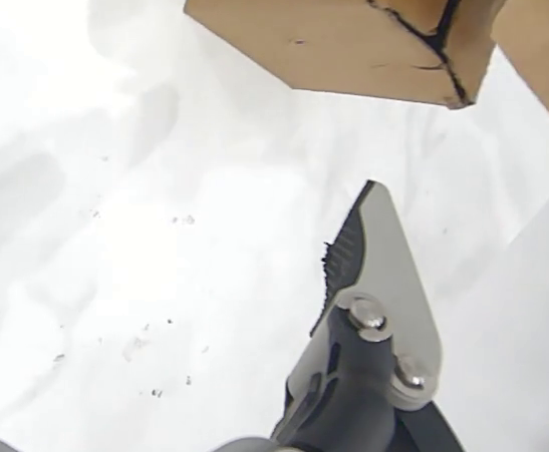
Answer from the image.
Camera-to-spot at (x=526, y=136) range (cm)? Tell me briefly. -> Approximately 50.0 centimeters.
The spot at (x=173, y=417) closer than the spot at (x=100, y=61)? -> no
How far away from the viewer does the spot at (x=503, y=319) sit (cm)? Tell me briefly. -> 340.9 centimeters, roughly.
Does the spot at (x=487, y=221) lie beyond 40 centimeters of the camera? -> yes
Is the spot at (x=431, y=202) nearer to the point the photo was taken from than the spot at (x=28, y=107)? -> no
